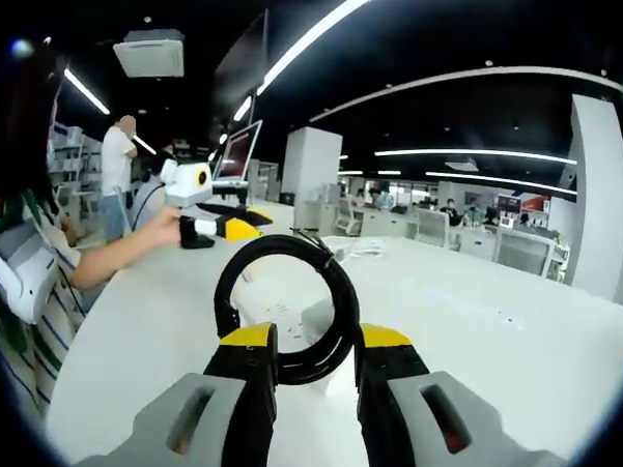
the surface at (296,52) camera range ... 6.2 ft.
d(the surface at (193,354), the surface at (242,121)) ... 17.5 ft.
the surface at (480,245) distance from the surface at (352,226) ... 6.5 ft.
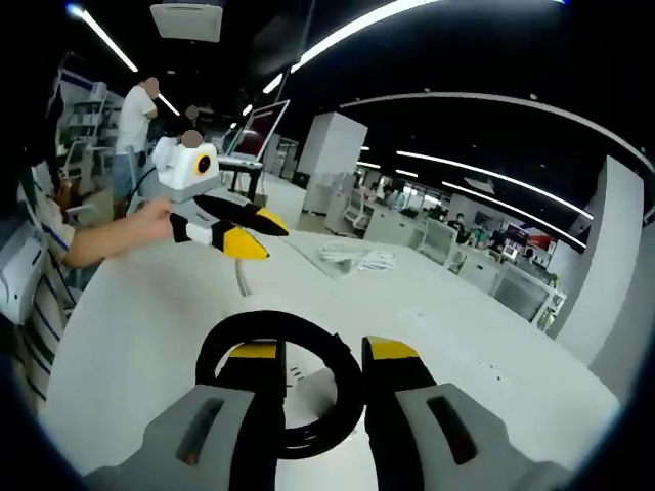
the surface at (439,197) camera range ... 15.6 ft.
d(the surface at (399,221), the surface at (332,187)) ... 7.1 ft.
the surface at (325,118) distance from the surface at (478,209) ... 13.7 ft.
